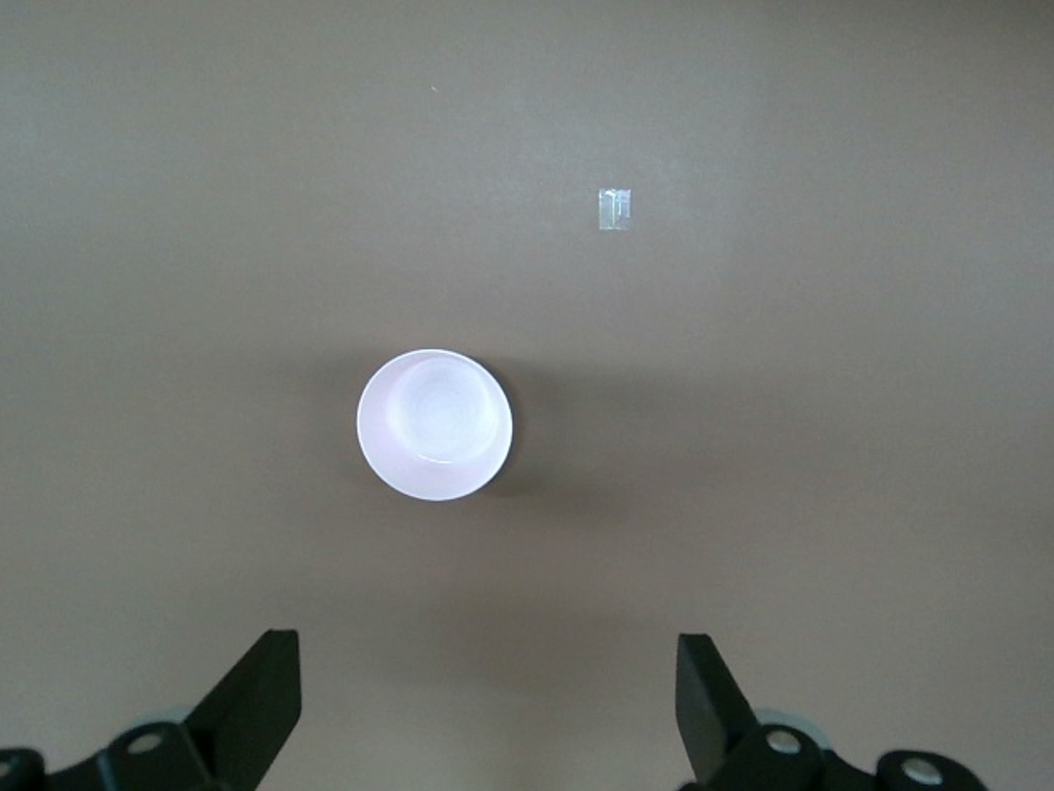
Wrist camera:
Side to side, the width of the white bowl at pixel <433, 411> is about 12.2 cm.
